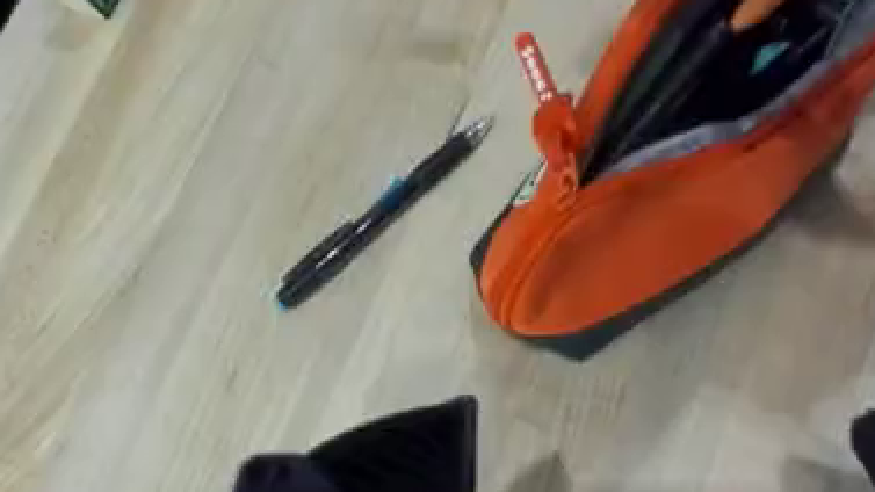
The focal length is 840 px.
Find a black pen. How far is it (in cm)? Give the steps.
Position in the image: (384, 210)
Endpoints: (277, 303), (490, 116)
Span in pixels = √((490 - 277)² + (303 - 116)²) = 283 px
Actual span ≈ 14.6 cm
Distance from the camera = focal length · actual span / span in pixels = 840 · 14.6 / 283 = 43.3 cm
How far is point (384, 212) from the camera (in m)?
0.43
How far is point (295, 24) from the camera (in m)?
0.49
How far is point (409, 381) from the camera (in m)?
0.41
